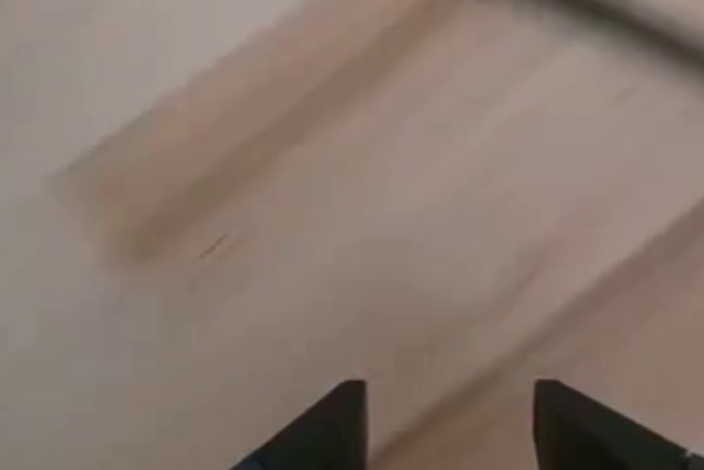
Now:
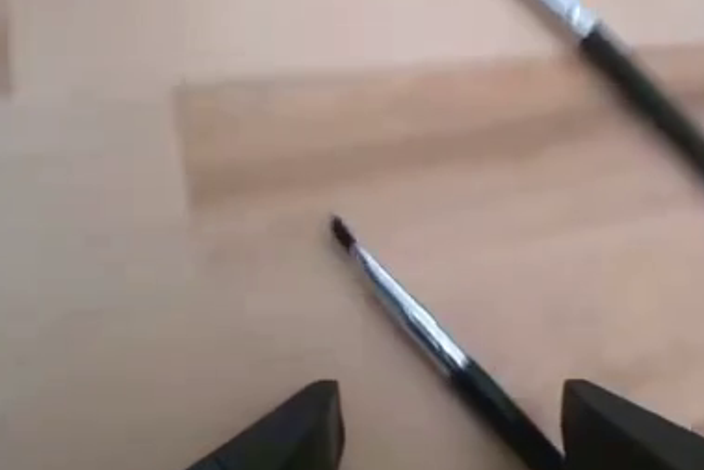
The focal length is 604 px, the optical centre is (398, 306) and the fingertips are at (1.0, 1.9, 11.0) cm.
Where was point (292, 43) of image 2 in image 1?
[138, 83]
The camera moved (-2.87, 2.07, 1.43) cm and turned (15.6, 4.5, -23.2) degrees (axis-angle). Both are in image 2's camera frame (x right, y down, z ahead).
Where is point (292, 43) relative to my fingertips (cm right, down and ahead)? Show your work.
Match in image 1: (138, 83)
Lens distortion: small
Corrected for the turn = (138, 83) rotated by (-15.6, -4.5, 23.2) degrees = (178, 161)
Parallax in y = 161 - 43 = 118 px
Pixels from centre = 161 - 306 = -145 px
Depth = (focal length * move down - pixels from centre * move ahead) / parallax = (604 * 2.07 - (-145) * 1.43) / 118 = (1250.28 - (-207.35)) / 118 = 1457.63 / 118 = 12.4 cm
Right of the camera = (x - centre x) * depth / focal length = (292 - 398) * 12.4 / 604 = -2.2 cm
Down from the camera = (y - centre y) * depth / focal length = (43 - 306) * 12.4 / 604 = -5.4 cm
Offset = (right, down, depth) - fingertips = (-2.2, -5.4, 12.4) - (1.0, 1.9, 11.0) = (-3.2, -7.3, 1.4) cm
Between the fingers? no
